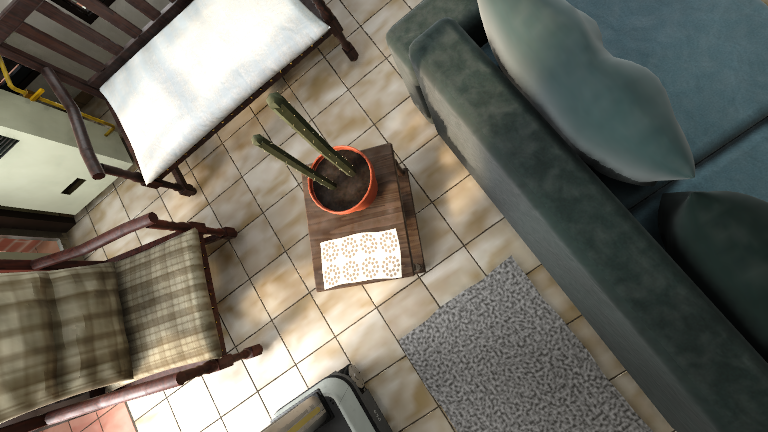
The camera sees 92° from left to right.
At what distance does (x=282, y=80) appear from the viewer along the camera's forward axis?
200.7cm

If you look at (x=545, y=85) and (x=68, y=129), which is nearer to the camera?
(x=545, y=85)

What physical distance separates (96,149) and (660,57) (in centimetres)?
253.3

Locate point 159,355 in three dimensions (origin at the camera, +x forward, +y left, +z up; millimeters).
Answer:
(1514, 919, -571)

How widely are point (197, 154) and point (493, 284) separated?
1732 millimetres

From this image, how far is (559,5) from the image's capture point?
83.1 cm

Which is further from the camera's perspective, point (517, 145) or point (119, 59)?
point (119, 59)

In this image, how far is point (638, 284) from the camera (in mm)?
820

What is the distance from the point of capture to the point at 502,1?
861 mm

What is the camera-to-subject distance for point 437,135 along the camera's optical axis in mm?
1736

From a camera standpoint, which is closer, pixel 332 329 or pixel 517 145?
pixel 517 145

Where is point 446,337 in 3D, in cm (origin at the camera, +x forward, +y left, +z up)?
(159.7, -27.0, -52.4)

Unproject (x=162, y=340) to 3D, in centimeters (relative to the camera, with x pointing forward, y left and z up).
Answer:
(151.6, 90.8, -51.0)

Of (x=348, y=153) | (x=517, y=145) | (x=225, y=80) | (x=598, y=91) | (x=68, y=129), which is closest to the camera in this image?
(x=598, y=91)

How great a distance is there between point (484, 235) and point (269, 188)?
1113 mm

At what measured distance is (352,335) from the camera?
5.634 ft

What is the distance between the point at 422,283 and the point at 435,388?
443mm

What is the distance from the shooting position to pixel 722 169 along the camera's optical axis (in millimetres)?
1052

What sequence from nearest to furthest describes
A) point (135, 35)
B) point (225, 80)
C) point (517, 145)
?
point (517, 145) → point (225, 80) → point (135, 35)

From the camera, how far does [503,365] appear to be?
5.001ft

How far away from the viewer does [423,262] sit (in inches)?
63.19

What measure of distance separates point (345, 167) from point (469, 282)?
80.7cm

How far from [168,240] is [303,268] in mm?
600
